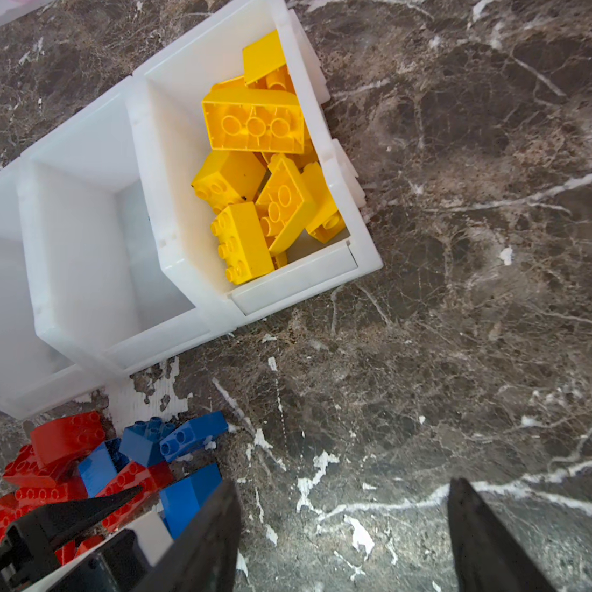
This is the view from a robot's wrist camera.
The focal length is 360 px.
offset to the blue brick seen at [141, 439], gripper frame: Left 15.9cm, then down 13.7cm, then forward 14.5cm.
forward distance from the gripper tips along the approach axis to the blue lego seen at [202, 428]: 14.1cm.
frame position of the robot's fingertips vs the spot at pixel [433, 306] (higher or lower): Lower.
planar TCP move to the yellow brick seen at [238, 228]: Left 7.0cm, then up 1.5cm.
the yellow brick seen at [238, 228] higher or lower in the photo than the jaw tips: Higher.
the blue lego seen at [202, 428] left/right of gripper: Left.
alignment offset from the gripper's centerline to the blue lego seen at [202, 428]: Left 10.6cm, then down 12.1cm.
